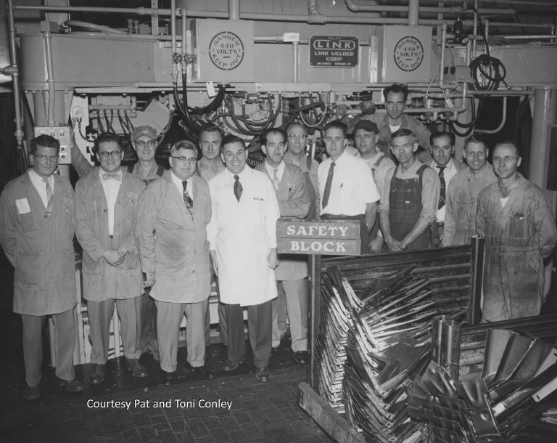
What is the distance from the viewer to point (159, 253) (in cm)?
511

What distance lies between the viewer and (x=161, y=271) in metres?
5.10

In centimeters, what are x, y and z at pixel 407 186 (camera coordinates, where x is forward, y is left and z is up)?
(564, -130, 36)

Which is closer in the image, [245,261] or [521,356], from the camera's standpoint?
[521,356]

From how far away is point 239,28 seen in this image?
599 centimetres

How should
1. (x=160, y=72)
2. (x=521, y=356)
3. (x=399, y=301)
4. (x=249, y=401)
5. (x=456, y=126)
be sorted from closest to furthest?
1. (x=521, y=356)
2. (x=399, y=301)
3. (x=249, y=401)
4. (x=160, y=72)
5. (x=456, y=126)

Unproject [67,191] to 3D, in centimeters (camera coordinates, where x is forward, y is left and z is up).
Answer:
(503, 190, 27)

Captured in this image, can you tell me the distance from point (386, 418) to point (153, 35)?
4494 mm

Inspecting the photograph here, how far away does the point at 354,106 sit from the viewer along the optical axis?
679cm

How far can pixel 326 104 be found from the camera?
6.53 meters

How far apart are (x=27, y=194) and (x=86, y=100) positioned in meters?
1.69

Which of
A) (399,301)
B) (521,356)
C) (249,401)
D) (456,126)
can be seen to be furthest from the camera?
(456,126)

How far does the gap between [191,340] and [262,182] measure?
1.64 meters

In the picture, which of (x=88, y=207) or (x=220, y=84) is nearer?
(x=88, y=207)

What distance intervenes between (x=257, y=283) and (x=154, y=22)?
3.13m

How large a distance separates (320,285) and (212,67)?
2962mm

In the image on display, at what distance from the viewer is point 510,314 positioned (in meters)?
5.04

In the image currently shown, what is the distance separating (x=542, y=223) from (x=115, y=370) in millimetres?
4152

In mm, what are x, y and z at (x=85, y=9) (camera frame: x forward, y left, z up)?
(5629, 1942, 2140)

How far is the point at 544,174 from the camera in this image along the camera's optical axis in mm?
6871

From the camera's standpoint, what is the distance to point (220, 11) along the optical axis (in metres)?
6.16

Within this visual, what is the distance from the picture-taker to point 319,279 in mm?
4129
